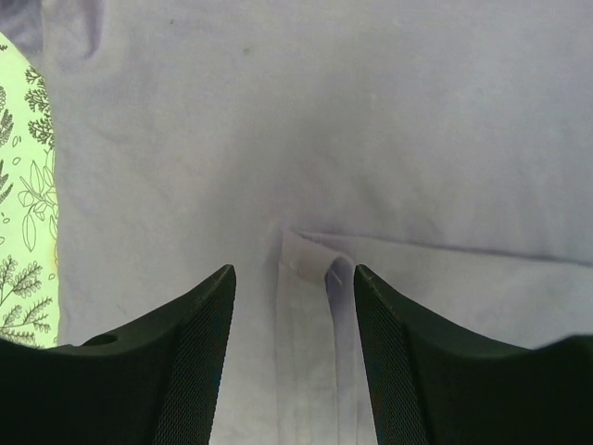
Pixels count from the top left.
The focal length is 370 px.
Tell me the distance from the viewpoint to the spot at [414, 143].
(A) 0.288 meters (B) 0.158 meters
B
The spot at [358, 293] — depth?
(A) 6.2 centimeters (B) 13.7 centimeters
B
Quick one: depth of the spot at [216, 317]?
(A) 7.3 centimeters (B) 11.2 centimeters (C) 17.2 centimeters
B
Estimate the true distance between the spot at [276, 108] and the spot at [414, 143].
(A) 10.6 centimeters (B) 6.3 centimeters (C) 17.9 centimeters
B
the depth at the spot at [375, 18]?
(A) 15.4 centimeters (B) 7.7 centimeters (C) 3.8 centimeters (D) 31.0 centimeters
A
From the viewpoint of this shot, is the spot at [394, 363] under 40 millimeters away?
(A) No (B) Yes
A
